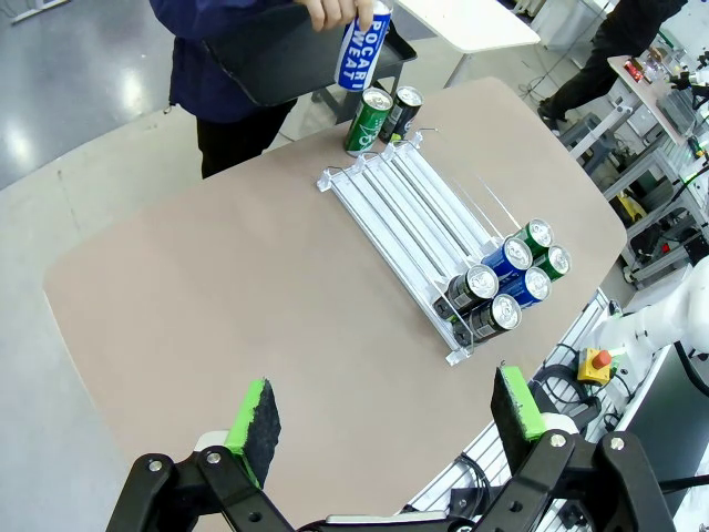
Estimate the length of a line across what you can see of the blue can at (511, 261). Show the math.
Actual size ≈ 4.8 cm
Edge pixels: (500, 248), (521, 273)
Apparent size = √((521 - 500)² + (273 - 248)²) = 33 px
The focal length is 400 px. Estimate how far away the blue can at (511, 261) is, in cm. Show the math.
Distance = focal length × actual size / apparent size = 400 × 4.8 / 33 = 58.2 cm
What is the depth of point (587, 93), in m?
2.002
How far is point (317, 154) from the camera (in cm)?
70.2
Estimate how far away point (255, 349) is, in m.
0.541
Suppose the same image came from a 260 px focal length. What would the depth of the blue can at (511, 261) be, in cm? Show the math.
Distance = focal length × actual size / apparent size = 260 × 4.8 / 33 = 37.8 cm
